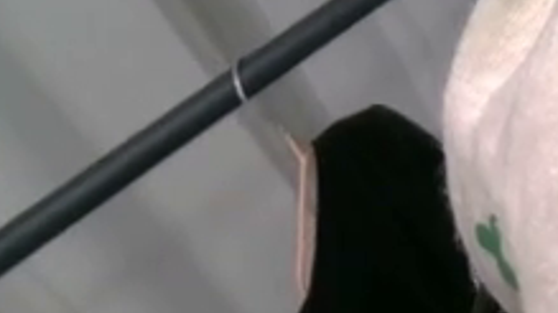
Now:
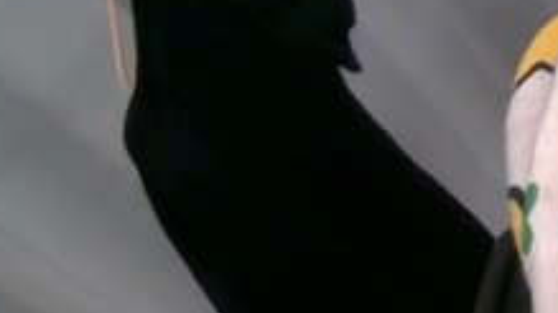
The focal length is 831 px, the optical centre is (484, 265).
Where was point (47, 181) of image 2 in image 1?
[155, 301]
